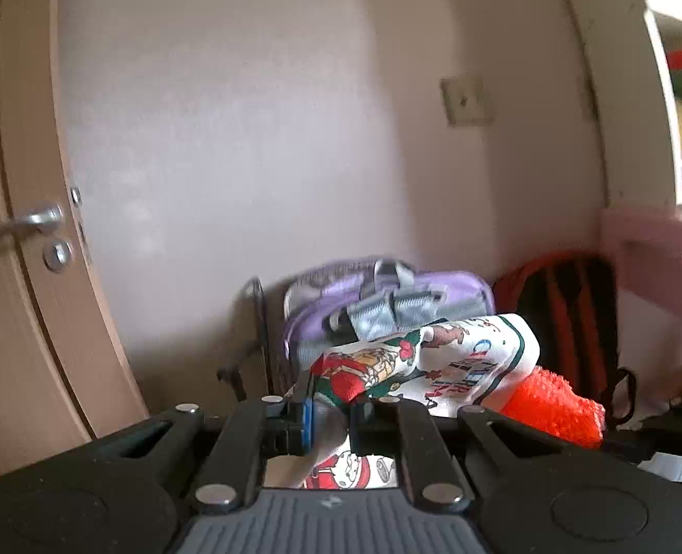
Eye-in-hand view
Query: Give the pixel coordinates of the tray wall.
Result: not in frame
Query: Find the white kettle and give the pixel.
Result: can't see any white kettle
